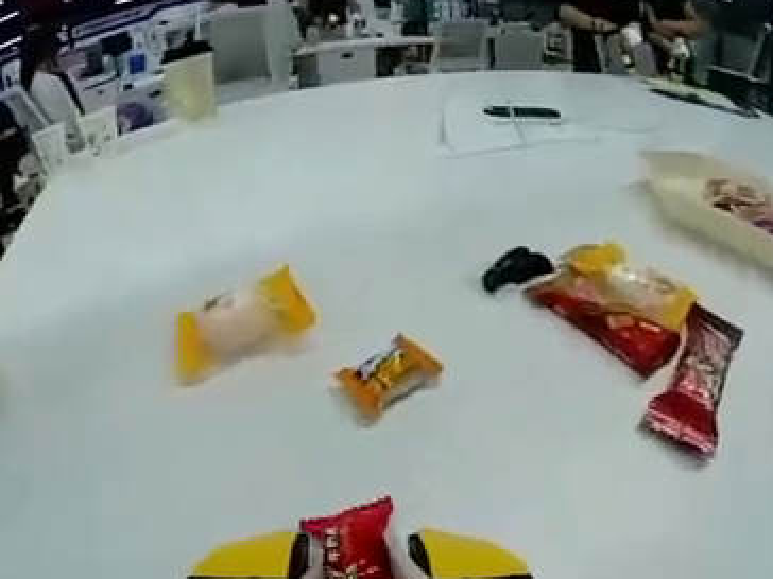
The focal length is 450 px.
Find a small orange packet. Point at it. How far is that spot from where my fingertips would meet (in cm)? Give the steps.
Where the fingertips would meet: at (341, 497), depth ≈ 12.4 cm
Small orange packet: at (393, 374), depth ≈ 18.8 cm
Forward = object depth - fingertip depth = 18.8 - 12.4 = 6.4 cm
Right of the fingertips ≈ 2.1 cm
Down from the fingertips ≈ -2.9 cm
Distance = √(forward² + right² + down²) = √(6.4² + 2.1² + (-2.9)²) = 7.3 cm
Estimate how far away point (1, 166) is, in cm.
262.0
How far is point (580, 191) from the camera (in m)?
0.347
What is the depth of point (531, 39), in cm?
375.6
